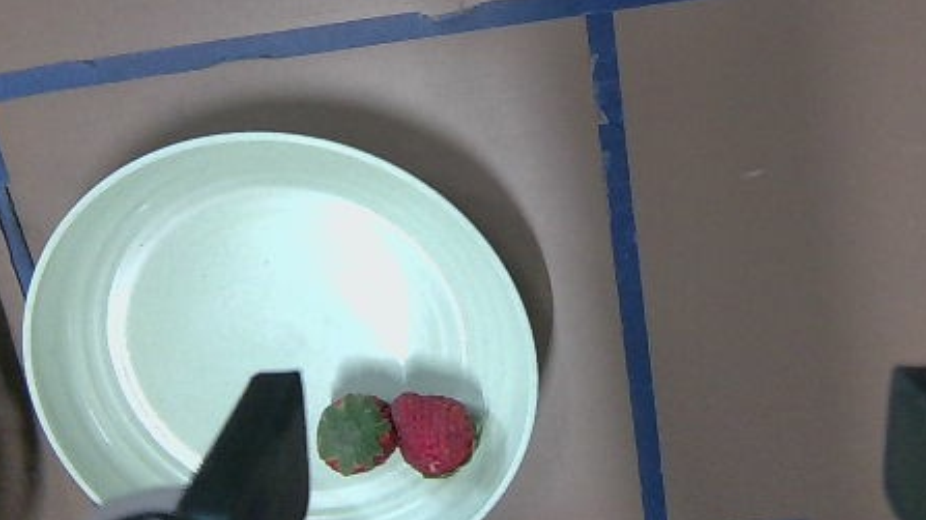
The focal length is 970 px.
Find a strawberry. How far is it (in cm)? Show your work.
Position in the image: (436, 427)
Opposite edges: (433, 396), (433, 477)
Size in pixels = 477 - 396 = 81 px
Real size ≈ 3.0 cm
Distance = focal length · real size / size in pixels = 970 · 3.0 / 81 = 35.9 cm
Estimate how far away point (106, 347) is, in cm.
38.3
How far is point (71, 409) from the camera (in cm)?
38.5
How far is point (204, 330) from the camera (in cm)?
38.4
